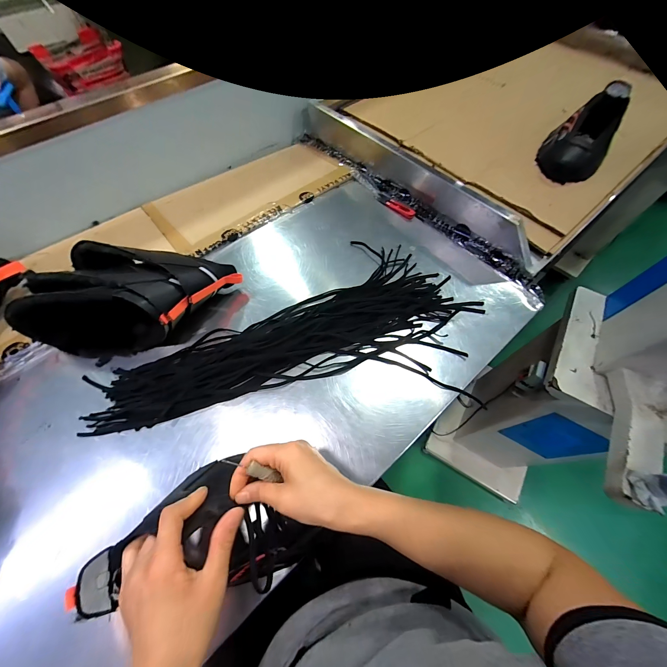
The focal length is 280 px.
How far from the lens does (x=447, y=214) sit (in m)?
0.579

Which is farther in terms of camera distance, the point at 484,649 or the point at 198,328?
the point at 198,328

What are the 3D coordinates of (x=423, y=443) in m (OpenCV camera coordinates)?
(0.339, 0.415, 1.076)

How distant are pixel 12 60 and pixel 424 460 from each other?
101.18 inches

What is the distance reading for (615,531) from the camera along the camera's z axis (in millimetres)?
794

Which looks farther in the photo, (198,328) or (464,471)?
(464,471)

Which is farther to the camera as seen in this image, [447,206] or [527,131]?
[527,131]

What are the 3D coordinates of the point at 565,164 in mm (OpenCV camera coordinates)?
(470, -344, 579)

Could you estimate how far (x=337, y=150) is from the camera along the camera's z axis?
69.6cm

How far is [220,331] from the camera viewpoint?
46.8 centimetres

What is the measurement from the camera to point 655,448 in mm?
450

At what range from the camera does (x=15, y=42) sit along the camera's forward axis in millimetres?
1363

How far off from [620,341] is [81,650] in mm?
894

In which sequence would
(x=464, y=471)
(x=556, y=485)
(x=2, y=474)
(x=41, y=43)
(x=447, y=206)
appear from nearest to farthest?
(x=2, y=474) < (x=447, y=206) < (x=556, y=485) < (x=464, y=471) < (x=41, y=43)

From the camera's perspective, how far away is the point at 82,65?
1320 mm

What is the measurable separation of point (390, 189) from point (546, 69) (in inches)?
21.46

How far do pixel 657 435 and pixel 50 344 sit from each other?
0.977 m

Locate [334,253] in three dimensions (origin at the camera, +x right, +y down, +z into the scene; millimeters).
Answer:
(1, -157, 557)

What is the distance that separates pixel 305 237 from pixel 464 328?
0.348 meters

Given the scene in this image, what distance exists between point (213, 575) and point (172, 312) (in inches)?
12.46

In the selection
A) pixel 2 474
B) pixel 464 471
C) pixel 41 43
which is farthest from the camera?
pixel 41 43

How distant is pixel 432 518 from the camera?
0.273 m

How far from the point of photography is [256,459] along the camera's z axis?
27.6 cm
